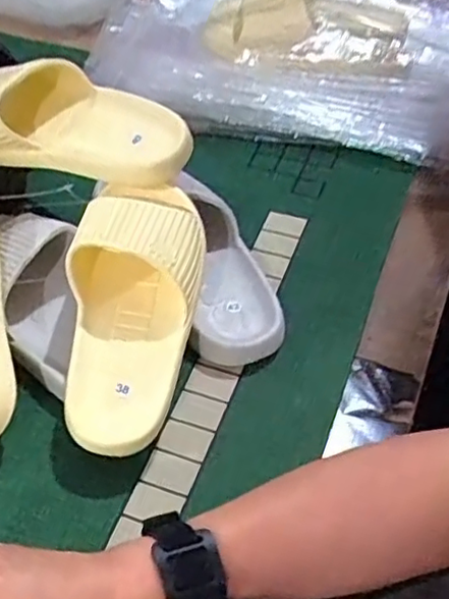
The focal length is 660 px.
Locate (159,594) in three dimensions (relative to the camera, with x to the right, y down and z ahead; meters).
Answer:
(-0.035, 0.161, 0.344)

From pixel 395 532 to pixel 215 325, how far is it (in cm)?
25.5

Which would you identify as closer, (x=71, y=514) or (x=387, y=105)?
(x=71, y=514)

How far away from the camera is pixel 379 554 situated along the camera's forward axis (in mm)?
379

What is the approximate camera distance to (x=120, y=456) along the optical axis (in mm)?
473

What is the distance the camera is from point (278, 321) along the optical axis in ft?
1.906

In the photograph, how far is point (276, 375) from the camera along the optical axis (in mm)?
574

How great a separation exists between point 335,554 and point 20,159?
1.413 feet

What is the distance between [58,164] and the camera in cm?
59.3

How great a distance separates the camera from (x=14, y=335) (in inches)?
21.63

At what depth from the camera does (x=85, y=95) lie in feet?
2.120

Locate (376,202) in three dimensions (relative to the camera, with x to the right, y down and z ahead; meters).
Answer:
(0.157, -0.098, 0.744)

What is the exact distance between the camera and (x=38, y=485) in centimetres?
47.2

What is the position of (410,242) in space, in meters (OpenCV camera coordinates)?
(0.186, -0.053, 0.711)

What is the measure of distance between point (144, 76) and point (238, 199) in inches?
7.58

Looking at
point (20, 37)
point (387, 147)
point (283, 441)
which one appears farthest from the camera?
point (20, 37)

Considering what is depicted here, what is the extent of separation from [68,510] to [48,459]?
46 mm

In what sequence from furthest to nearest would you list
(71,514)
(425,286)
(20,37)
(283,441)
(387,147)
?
(20,37)
(387,147)
(425,286)
(283,441)
(71,514)

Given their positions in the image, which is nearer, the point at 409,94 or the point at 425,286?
the point at 425,286

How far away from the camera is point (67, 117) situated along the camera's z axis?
2.025 ft

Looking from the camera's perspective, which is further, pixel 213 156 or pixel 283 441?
pixel 213 156

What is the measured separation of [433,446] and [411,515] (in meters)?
0.042

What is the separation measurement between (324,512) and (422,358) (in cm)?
25.9
